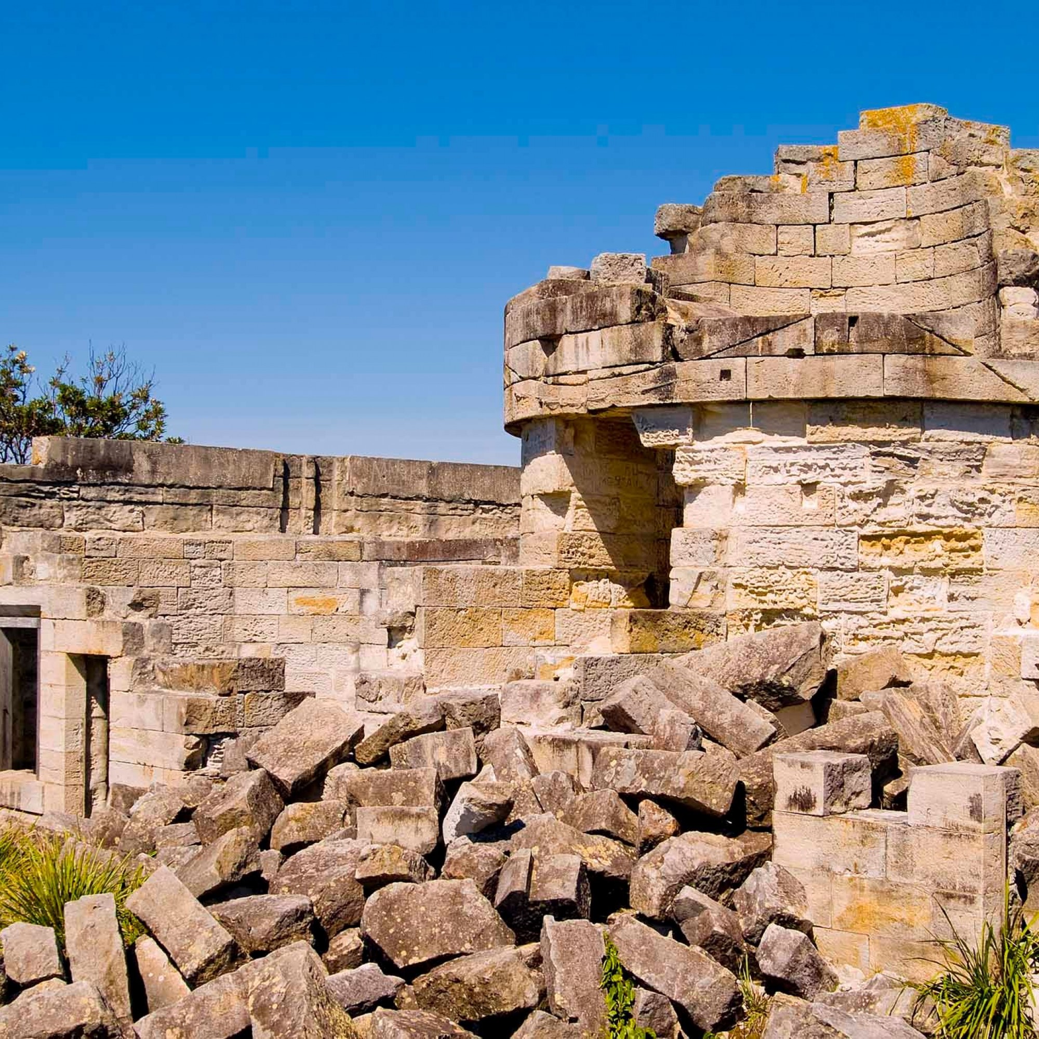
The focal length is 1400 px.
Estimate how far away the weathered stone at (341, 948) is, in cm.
641.4
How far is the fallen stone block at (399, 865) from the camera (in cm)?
663.7
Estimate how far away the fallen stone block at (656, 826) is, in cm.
691.0
